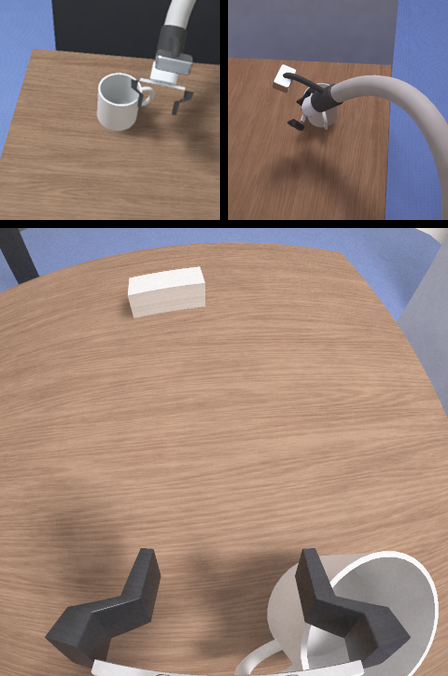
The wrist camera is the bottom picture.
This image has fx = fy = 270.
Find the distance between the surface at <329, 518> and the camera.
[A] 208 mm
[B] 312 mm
[A]
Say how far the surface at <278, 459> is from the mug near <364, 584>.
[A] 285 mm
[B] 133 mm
[B]
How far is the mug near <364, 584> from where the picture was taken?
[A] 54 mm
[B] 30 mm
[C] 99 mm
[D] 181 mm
[D]
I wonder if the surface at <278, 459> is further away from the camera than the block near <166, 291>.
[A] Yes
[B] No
[B]
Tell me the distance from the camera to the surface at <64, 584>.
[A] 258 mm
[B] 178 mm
[B]
